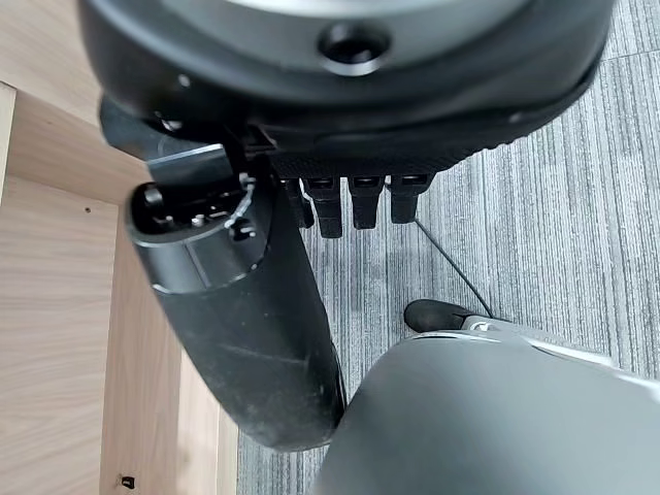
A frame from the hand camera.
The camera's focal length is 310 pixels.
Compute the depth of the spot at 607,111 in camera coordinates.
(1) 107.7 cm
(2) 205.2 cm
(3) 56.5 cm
(3)
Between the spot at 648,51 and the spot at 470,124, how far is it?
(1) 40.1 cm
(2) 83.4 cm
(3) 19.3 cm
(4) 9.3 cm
(2)
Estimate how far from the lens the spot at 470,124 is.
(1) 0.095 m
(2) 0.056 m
(2)
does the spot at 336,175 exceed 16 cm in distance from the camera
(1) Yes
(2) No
(2)
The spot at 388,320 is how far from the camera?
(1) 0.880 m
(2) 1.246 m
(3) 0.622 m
(3)
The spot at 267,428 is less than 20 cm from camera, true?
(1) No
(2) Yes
(2)
